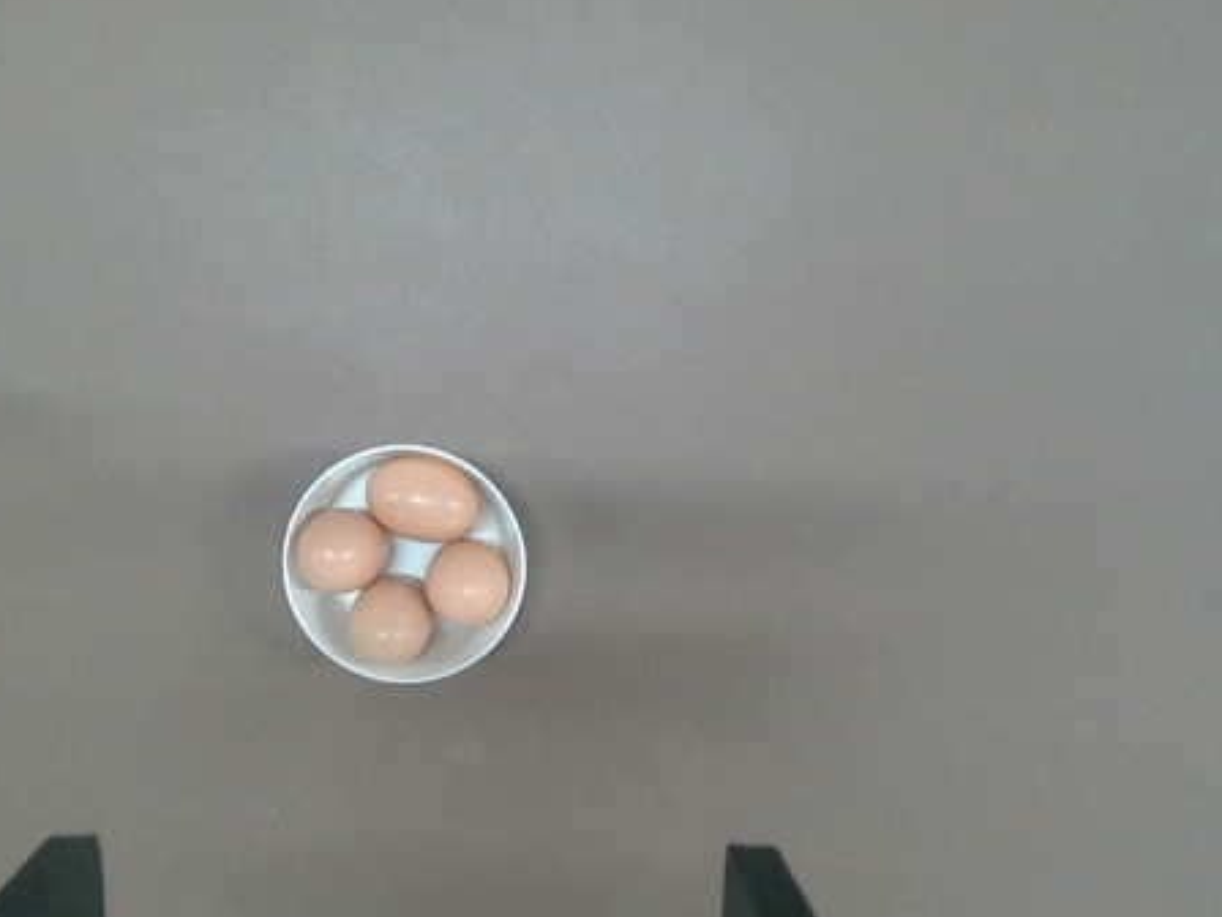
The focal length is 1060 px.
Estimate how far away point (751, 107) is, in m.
0.53
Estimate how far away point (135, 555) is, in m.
0.56
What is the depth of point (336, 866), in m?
0.59
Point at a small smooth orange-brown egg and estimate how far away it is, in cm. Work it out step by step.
Position in the image: (470, 574)
Opposite edges: (426, 584), (508, 584)
Apparent size = 508 - 426 = 82 px
Physical size ≈ 4.1 cm
Distance = focal length * physical size / apparent size = 1060 * 4.1 / 82 = 53.0 cm
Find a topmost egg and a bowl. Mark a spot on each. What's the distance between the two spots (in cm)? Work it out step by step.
Topmost egg: at (421, 495), depth ≈ 51.3 cm
Bowl: at (459, 645), depth ≈ 53.1 cm
Gap across the image ≈ 7.8 cm
Depth gap = 53.1 - 51.3 = 1.8 cm
Distance = sqrt(gap across the image^2 + depth gap^2) = sqrt(7.8^2 + 1.8^2) = 8.0 cm
